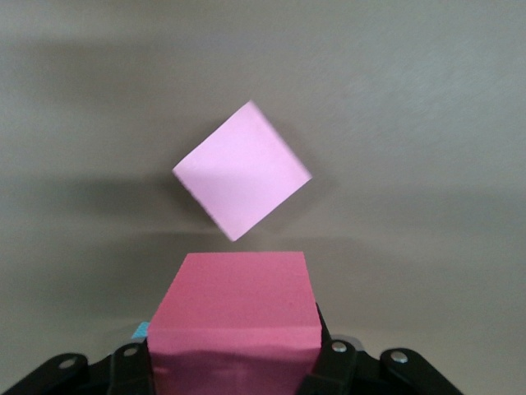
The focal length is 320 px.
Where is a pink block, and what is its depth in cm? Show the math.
Pixel: (234, 329)
Edges: (151, 323), (320, 323)
Apparent size = 320 - 151 = 169 px
Actual size ≈ 5.8 cm
Distance = focal length × actual size / apparent size = 320 × 5.8 / 169 = 11.0 cm
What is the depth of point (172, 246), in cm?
26.0
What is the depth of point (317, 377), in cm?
8.9
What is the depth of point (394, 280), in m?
0.261
